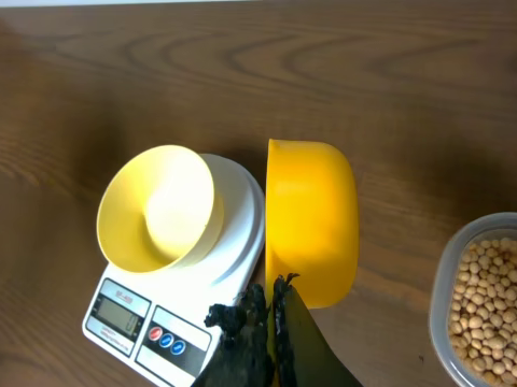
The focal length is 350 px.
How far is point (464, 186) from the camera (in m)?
0.308
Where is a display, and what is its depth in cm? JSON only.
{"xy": [113, 313], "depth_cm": 34.9}
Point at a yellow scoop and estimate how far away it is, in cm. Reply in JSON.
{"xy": [311, 202], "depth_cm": 11.1}
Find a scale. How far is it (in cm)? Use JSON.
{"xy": [147, 313], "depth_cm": 33.5}
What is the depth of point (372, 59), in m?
0.395
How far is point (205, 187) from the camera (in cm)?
32.1
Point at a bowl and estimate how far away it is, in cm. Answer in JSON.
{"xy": [161, 215], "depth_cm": 34.5}
